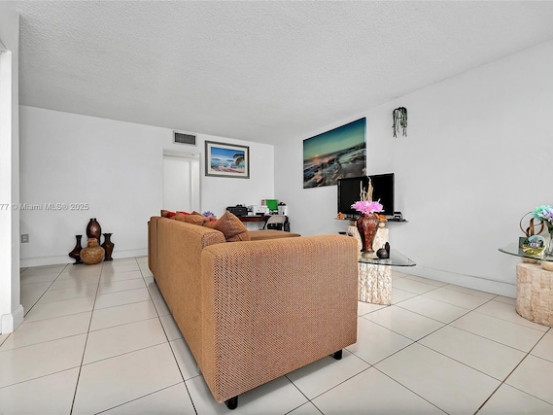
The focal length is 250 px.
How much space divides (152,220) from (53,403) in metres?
1.98

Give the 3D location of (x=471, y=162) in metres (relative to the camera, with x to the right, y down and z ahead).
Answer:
(2.14, -0.49, 2.73)

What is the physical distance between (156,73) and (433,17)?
8.85 feet

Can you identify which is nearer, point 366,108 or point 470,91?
point 470,91

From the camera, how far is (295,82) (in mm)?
2980

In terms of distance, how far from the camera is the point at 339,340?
4.55 ft

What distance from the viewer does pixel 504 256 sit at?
2.51 m

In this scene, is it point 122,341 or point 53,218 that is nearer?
point 122,341

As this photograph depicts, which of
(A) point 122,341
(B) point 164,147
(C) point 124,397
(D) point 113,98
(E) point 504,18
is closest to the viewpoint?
(C) point 124,397

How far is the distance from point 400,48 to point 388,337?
8.23 feet

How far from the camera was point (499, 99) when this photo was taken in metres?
2.54

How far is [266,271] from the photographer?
1.09 meters

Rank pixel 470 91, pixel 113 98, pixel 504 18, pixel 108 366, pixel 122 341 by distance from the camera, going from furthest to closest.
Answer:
pixel 113 98 → pixel 470 91 → pixel 504 18 → pixel 122 341 → pixel 108 366

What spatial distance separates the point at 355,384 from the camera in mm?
1240

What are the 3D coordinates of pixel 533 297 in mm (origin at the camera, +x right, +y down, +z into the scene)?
(2007, 707, 1951)

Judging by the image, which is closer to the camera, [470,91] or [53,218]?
[470,91]

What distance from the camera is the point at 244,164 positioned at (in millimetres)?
5573

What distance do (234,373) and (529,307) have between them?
2.38 m

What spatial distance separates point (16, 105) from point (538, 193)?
449 centimetres

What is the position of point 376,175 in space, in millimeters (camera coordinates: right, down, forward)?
(1434, -462, 3561)

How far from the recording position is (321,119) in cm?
428

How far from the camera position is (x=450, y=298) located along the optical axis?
243cm

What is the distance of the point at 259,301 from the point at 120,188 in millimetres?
4175
